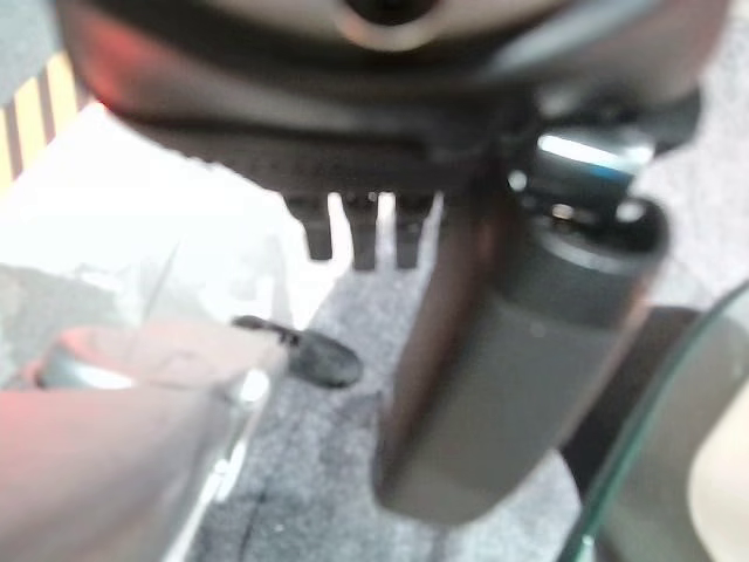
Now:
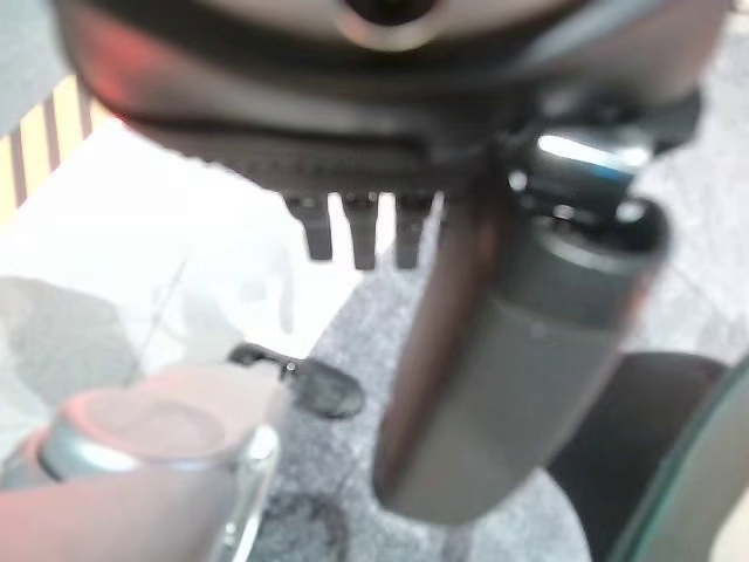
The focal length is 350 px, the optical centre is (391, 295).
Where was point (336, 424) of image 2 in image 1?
[335, 393]
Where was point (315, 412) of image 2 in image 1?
[314, 381]
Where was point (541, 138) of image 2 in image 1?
on the gripper
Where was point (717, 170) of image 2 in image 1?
[702, 149]
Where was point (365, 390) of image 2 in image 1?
[363, 361]
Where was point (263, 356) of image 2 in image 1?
[262, 326]
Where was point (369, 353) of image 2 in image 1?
[366, 324]
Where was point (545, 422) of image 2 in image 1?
on the gripper
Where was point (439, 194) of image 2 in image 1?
on the gripper
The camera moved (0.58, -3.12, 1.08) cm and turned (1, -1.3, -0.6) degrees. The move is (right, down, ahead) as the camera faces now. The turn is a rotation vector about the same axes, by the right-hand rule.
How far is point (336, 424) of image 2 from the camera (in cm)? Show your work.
Same point in image 1: (335, 393)
Lens distortion: small
With the camera's turn undone = (335, 393) rotated by (-1, 1.3, 0.6) degrees = (342, 399)
Shift in y = 399 - 424 = -25 px
Pixels from centre = 399 - 295 = 104 px
Depth = (focal length × move down - pixels from centre × move ahead) / shift = (350 × (-3.12) - 104 × 1.08) / (-25) = (-1092 - 112.32) / (-25) = -1204.32 / (-25) = 48.2 cm
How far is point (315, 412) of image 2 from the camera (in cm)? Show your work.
Same point in image 1: (314, 381)
Lens distortion: small
With the camera's turn undone = (314, 381) rotated by (-1, 1.3, 0.6) degrees = (321, 386)
Shift in y = 386 - 412 = -26 px
Pixels from centre = 386 - 295 = 91 px
Depth = (focal length × move down - pixels from centre × move ahead) / shift = (350 × (-3.12) - 91 × 1.08) / (-26) = (-1092 - 98.28) / (-26) = -1190.28 / (-26) = 45.8 cm
